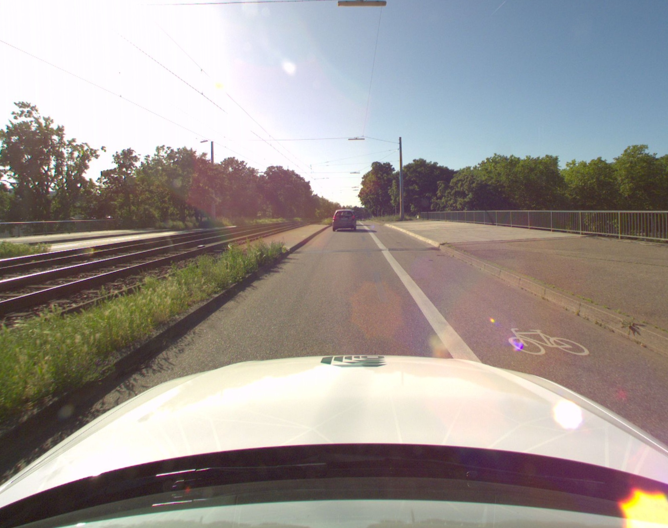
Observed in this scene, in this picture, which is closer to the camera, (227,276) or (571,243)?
(227,276)

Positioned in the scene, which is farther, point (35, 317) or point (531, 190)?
point (531, 190)

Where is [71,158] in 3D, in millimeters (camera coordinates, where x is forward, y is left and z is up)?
(59687, 40358, 16188)

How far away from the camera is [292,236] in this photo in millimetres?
19710

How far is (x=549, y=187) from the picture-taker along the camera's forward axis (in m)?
55.2

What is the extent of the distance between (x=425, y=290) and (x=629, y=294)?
10.1 ft

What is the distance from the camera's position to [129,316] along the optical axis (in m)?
4.53

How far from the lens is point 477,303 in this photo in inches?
247

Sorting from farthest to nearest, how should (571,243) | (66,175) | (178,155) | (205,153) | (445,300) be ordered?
(66,175) → (205,153) → (178,155) → (571,243) → (445,300)

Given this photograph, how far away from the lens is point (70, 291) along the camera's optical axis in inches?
259

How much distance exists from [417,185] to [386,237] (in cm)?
4436

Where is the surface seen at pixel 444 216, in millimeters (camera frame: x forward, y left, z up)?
(38836, -11367, 4769)

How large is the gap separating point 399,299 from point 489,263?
3995mm

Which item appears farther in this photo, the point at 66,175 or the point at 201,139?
the point at 66,175

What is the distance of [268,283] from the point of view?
27.0 ft

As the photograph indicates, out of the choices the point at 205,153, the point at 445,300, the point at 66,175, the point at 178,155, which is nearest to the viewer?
the point at 445,300

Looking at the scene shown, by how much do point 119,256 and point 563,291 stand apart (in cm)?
1130

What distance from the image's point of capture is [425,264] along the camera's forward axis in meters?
10.5

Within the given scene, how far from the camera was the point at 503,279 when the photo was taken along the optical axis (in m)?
8.32

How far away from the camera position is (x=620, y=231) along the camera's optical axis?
524 inches

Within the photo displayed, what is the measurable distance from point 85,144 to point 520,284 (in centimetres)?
7158

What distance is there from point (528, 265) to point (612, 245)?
4.89 meters

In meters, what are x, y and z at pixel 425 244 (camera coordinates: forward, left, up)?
(15.97, -3.85, 0.83)
